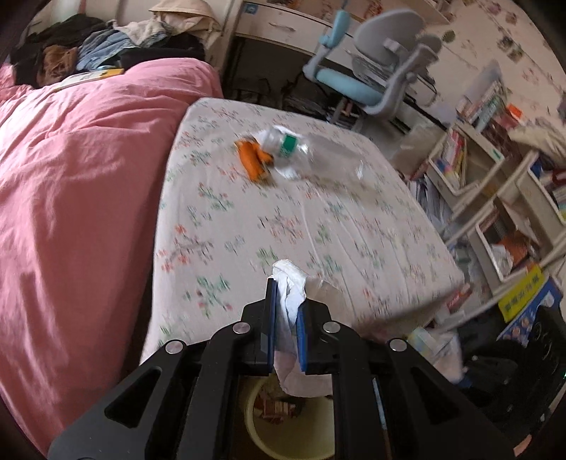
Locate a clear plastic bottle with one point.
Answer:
(318,156)

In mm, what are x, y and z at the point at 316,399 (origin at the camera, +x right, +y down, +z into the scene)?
(86, 415, 413)

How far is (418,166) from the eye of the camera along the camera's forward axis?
2.948ft

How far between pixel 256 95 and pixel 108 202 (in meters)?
1.284

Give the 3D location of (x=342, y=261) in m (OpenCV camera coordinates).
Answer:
(0.074, 0.037, 0.253)

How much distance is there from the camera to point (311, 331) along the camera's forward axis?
0.242 feet

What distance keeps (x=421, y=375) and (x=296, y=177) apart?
311 mm

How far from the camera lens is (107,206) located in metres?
0.190

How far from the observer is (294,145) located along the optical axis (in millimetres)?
295

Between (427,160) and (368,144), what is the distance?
53.0 cm

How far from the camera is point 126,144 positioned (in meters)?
0.231

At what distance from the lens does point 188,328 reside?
150mm

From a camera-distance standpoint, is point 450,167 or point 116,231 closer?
point 116,231

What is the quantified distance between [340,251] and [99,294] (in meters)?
0.282

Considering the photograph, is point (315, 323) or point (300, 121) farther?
point (300, 121)

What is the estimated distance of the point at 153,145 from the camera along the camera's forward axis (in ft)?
0.890

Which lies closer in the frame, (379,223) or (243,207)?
(243,207)

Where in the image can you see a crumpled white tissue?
[291, 283]

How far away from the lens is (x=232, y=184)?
0.899ft

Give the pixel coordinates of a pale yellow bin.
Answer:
[283, 442]
